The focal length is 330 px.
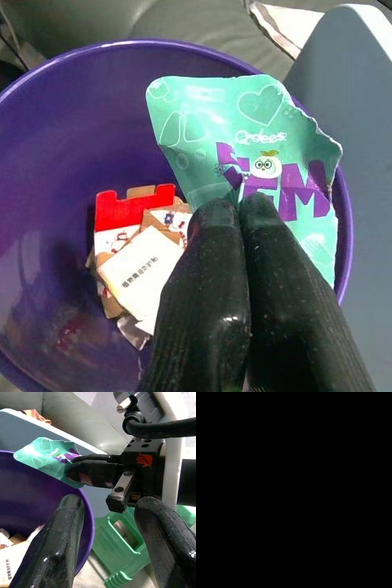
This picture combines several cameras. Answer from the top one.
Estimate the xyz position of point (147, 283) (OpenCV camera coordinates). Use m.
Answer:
(-0.056, 0.101, 0.388)

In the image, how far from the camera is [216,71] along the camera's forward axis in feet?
0.956

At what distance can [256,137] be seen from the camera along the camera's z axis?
13.2 centimetres

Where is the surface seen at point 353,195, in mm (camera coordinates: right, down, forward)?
(142, 0, 294)

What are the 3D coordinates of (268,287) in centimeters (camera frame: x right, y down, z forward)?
(1.3, 1.7, 6.0)

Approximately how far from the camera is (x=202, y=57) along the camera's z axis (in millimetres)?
283

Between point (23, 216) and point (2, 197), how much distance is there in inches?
1.58

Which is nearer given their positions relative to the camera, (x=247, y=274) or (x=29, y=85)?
(x=247, y=274)

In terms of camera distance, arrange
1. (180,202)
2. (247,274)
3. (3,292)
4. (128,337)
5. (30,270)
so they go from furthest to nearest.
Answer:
(180,202), (128,337), (30,270), (3,292), (247,274)

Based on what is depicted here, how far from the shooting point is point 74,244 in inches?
15.95

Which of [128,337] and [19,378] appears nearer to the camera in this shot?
[19,378]

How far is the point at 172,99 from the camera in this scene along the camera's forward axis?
124mm

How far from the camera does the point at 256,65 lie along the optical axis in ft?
1.587

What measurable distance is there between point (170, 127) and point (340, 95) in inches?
9.05

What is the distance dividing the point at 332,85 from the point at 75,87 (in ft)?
0.748

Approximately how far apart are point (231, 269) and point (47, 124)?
0.864ft

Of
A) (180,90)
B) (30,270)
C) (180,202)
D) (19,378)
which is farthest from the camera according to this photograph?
(180,202)

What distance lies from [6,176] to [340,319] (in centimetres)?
27.0

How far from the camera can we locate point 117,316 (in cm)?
39.3

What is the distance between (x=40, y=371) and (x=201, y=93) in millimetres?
189

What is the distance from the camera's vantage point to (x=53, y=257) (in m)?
0.356

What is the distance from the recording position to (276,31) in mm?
530

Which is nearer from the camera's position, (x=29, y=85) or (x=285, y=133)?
(x=285, y=133)
